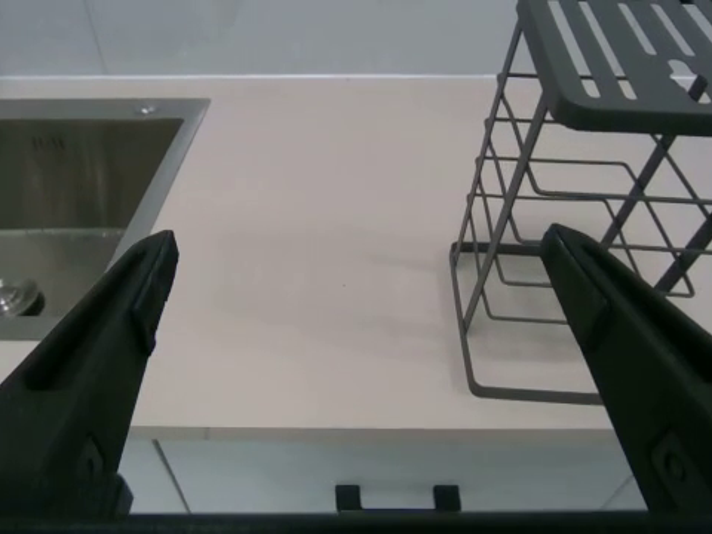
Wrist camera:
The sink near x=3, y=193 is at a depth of 25.5 inches.
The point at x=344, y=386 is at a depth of 13.1 inches.
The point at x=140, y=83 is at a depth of 27.3 inches.
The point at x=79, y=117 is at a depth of 23.9 inches.
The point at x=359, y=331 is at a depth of 14.5 inches.
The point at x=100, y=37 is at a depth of 26.7 inches.
